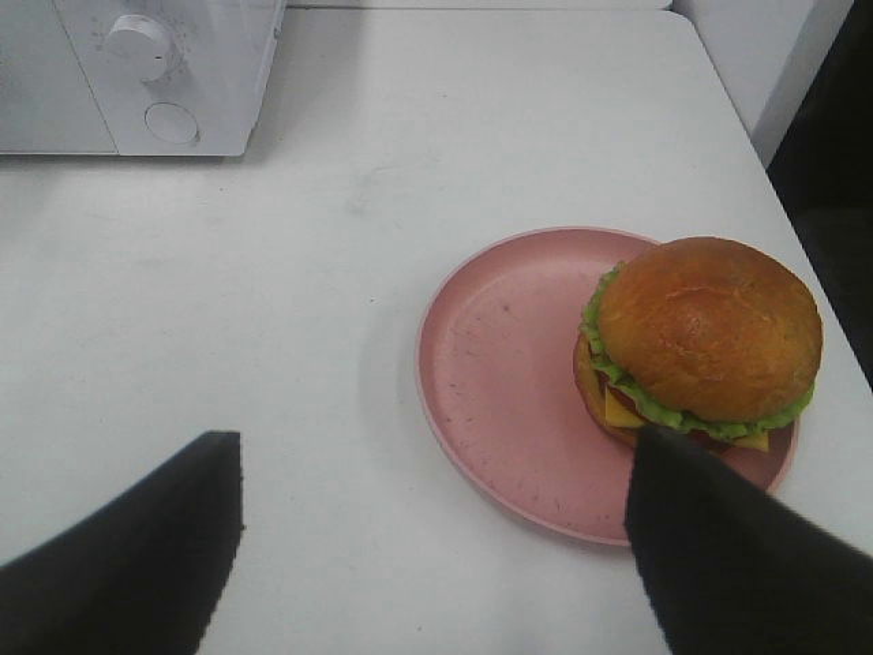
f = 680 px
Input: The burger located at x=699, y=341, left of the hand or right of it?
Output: Right.
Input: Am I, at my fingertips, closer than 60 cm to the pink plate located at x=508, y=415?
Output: yes
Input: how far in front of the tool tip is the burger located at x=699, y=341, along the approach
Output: Around 17.7 cm forward.
